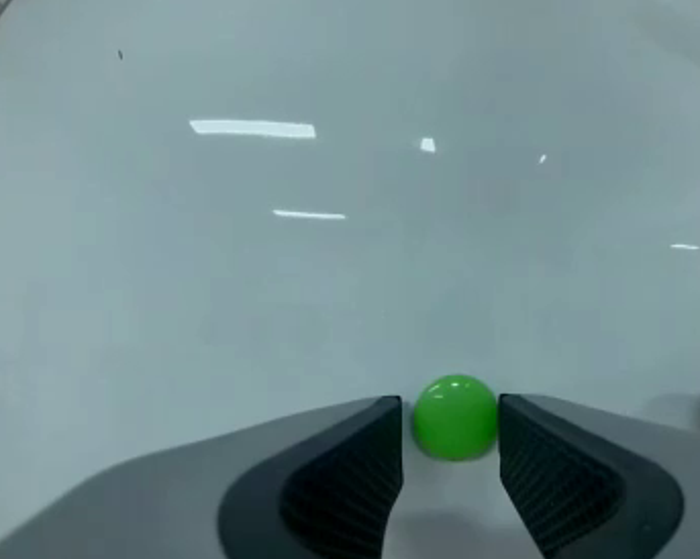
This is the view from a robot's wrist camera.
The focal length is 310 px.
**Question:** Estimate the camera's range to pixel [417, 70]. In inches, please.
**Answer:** 4.8 inches.

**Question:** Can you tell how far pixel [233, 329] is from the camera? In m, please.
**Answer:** 0.123 meters.

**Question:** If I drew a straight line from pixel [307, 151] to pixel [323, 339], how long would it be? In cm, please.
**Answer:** 7.5 centimeters.

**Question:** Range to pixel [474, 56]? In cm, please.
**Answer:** 11.9 centimeters.

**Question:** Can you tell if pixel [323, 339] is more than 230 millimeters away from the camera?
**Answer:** No.

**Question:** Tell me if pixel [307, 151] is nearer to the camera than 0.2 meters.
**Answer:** Yes.

